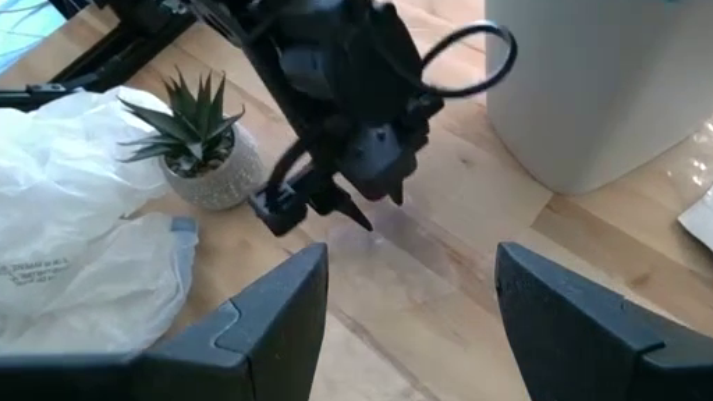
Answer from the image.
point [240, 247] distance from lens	45.7 cm
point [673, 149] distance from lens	41.1 cm
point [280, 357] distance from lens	6.9 cm
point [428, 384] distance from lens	36.9 cm
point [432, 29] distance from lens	53.5 cm
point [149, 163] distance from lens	41.7 cm
